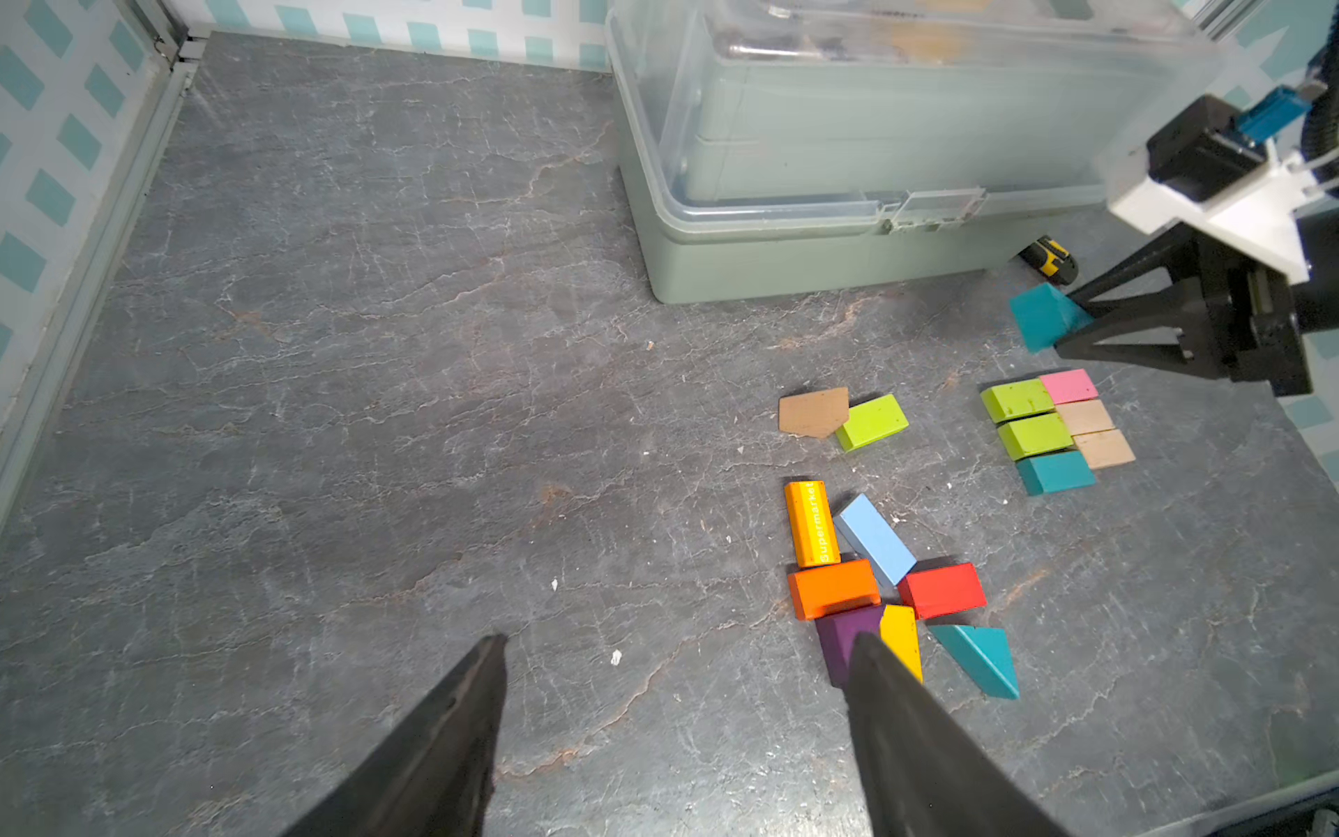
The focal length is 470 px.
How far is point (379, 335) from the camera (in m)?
0.360
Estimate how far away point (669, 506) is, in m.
0.349
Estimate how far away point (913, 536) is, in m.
0.374
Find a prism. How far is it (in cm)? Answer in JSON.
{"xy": [1047, 315], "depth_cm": 33.1}
